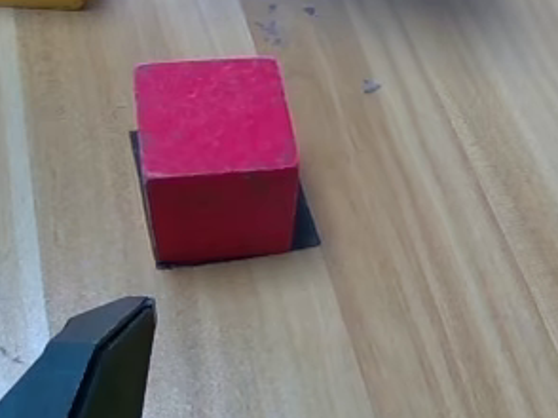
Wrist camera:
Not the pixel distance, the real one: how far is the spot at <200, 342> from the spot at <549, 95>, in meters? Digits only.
0.154

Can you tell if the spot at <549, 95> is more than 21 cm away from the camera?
yes

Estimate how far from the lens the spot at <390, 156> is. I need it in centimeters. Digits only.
24.7

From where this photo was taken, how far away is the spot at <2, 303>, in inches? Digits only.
8.1

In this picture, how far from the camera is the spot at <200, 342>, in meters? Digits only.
0.203

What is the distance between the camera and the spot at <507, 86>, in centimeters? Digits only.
27.0

